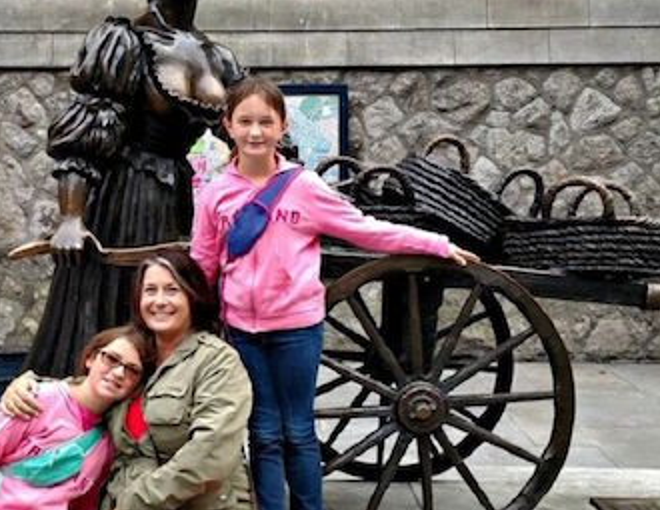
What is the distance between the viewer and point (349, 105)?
9.74 meters

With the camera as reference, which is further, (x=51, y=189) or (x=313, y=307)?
(x=51, y=189)

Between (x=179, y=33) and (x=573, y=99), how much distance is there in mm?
6509

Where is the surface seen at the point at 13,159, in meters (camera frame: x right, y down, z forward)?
(-2.44, -0.74, 9.67)

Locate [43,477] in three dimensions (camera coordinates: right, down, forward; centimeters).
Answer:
(-74, 57, 324)

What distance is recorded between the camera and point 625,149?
9.94 m

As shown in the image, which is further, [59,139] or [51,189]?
[51,189]

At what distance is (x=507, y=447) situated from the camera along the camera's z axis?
153 inches

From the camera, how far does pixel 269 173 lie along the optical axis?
350 centimetres

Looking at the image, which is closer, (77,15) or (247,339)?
(247,339)

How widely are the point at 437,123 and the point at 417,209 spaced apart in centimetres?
597

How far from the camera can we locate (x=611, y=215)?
392 centimetres

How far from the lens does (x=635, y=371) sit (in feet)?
31.8

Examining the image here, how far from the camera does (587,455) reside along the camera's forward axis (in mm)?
7013

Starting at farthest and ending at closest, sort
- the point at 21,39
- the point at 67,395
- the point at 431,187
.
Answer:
the point at 21,39
the point at 431,187
the point at 67,395

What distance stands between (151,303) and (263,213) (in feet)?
1.30

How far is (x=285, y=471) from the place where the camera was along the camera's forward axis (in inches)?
141

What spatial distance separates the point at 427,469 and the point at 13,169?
21.8 feet

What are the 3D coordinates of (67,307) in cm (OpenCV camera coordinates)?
(-78, 15, 375)

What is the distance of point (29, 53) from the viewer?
953 cm

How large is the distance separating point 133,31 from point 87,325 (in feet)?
2.90

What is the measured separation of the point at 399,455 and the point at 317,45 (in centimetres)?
628

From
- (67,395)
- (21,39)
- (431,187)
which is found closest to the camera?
(67,395)
